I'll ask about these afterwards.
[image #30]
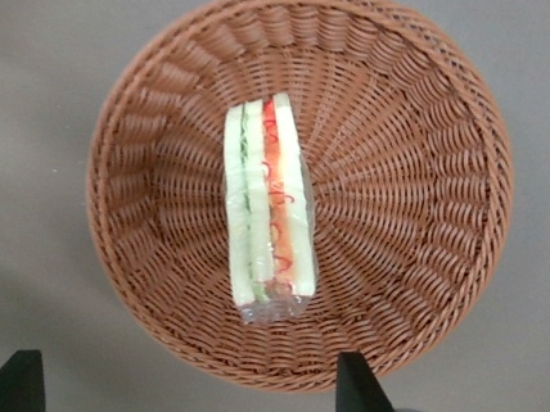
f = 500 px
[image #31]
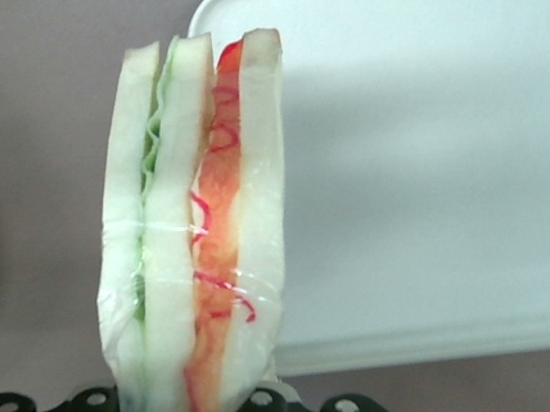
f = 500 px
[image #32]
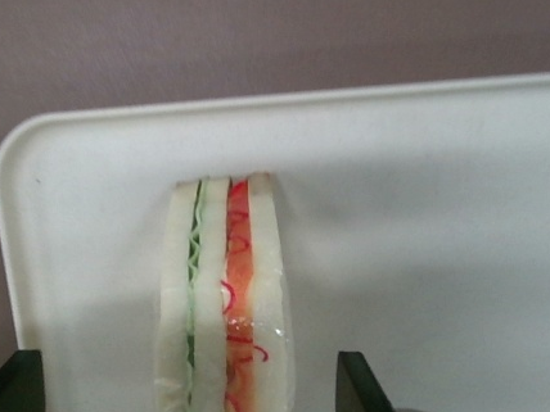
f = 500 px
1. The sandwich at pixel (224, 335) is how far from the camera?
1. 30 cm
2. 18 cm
2
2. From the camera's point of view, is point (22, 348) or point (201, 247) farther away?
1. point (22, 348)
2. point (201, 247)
1
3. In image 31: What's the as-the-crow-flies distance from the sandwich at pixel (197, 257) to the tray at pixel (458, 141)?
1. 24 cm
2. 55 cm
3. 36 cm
1
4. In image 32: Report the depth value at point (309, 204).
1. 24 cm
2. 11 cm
1
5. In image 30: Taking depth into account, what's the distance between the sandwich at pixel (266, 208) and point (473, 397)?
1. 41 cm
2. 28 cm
2
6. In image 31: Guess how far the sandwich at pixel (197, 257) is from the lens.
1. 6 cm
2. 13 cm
2
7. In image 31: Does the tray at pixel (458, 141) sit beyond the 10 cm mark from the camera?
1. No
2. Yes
2
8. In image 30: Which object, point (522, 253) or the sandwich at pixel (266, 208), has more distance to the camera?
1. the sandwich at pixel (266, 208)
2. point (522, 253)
2
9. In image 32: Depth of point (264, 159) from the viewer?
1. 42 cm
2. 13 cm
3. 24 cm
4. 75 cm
3
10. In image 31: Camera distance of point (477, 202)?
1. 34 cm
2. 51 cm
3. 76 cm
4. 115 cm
1
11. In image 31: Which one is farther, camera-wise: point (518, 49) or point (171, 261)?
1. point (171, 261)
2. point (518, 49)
2
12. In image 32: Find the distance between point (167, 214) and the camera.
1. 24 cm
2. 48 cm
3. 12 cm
1
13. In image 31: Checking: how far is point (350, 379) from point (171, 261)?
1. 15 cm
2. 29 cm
2
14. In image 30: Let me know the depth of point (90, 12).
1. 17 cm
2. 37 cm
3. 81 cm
2
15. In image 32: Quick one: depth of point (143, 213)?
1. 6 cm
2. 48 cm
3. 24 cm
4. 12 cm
3
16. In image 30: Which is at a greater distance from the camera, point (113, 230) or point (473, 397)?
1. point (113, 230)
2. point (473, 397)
2
